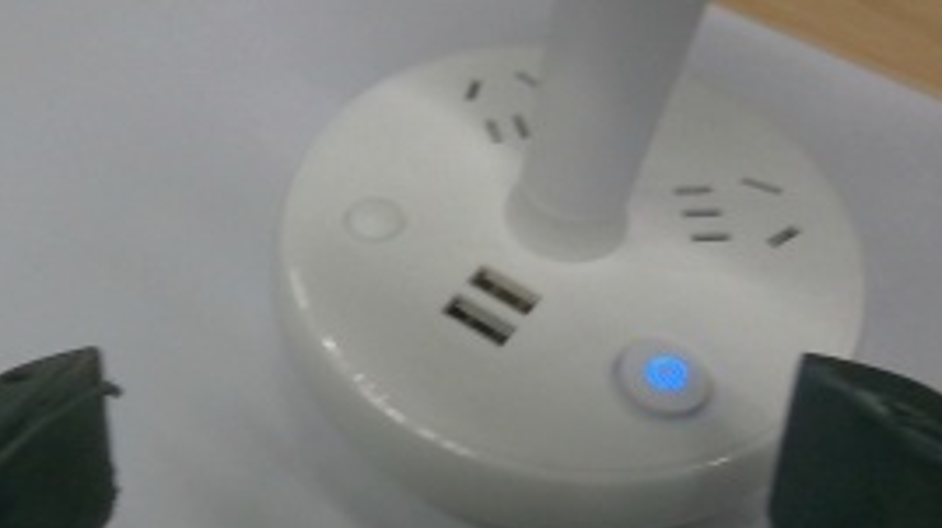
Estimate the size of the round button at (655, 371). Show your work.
Actual size ~ 1.5 cm
Edge pixels: (630, 346), (694, 410)
Size in the image = sqrt((694 - 630)**2 + (410 - 346)**2) = 91 px
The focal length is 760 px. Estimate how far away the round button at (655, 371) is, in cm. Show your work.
Depth = focal length * actual size / size in the image = 760 * 1.5 / 91 = 12.5 cm
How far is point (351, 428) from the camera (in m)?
0.14
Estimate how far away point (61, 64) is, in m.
0.23
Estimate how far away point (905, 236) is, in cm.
18.9
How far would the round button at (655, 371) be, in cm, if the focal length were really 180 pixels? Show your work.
Depth = focal length * actual size / size in the image = 180 * 1.5 / 91 = 3.0 cm
